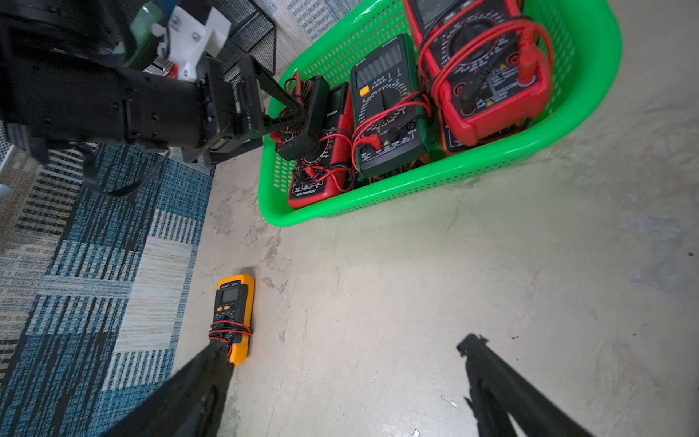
Question: State the lateral offset of the larger red multimeter at pixel (492, 87) with respect to the gripper tips.
a. 11.5 cm right
b. 11.5 cm left
Answer: a

Question: What's the approach distance from the fingertips to the larger red multimeter at pixel (492, 87)?
a. 8.4 cm
b. 15.6 cm
Answer: b

